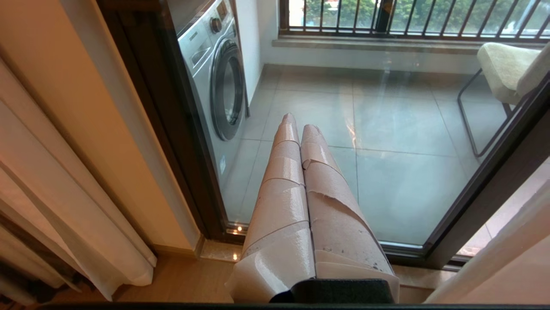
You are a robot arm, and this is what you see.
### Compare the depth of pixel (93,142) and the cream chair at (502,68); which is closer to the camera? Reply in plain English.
Comparing pixel (93,142) and the cream chair at (502,68), the smaller distance from the camera belongs to the cream chair at (502,68).

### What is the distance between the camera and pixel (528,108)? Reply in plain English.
Pixel (528,108) is at a depth of 595 mm.

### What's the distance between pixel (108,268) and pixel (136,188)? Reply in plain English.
The distance of pixel (108,268) from pixel (136,188) is about 422 mm.

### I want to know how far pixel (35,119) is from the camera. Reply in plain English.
The estimated depth of pixel (35,119) from the camera is 555 mm.

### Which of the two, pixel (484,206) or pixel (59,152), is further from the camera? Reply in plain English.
Between pixel (59,152) and pixel (484,206), the one that lies farther from the camera is pixel (484,206).

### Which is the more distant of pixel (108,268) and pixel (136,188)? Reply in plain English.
In terms of distance to the camera, between pixel (108,268) and pixel (136,188) the larger belongs to pixel (108,268).

